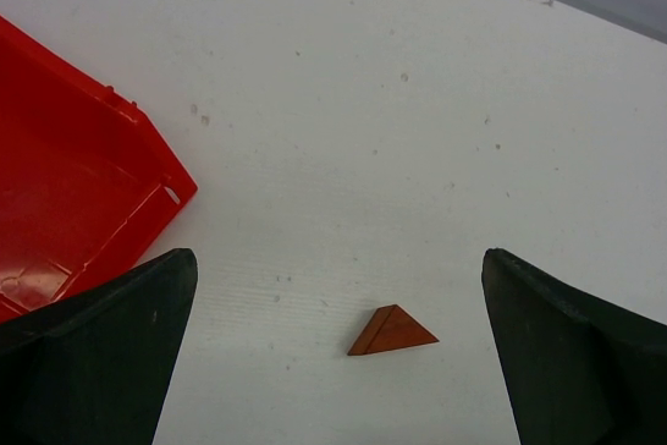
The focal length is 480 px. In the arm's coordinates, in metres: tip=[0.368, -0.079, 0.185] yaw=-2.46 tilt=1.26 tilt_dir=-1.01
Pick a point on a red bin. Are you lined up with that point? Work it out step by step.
Red bin: at (49, 210)
Going straight down, the gripper lands at: (240, 344)
Error right in the picture ≈ -0.123 m
Error up in the picture ≈ 0.072 m
Picture right, in the arm's axes = (cos(yaw), sin(yaw)) = (cos(-2.46), sin(-2.46)) = (-0.777, -0.630)
Picture up, in the arm's axes = (-sin(yaw), cos(yaw)) = (0.630, -0.777)
Move = error right × picture right + error up × picture up = -0.123 × (-0.777, -0.630) + 0.072 × (0.630, -0.777) = (0.141, 0.022) m
Goal = tip + move = (0.368, -0.079) + (0.141, 0.022) = (0.509, -0.057) m
Distance to move = √(0.141² + 0.022²) = 0.143 m
Lined up (within 0.02 m)? 0.143 ≥ 0.02, so no
